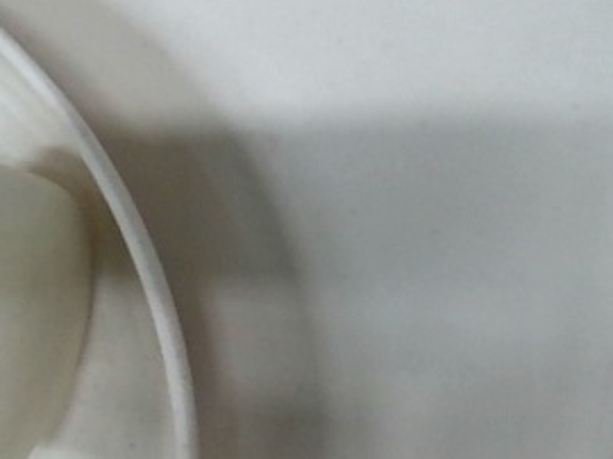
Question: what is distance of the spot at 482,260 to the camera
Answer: 6 in

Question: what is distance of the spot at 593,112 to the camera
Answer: 6 in

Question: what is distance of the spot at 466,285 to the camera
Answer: 6 in

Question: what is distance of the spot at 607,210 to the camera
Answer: 6 in

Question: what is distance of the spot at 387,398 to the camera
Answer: 6 in

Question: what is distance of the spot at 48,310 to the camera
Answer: 6 in

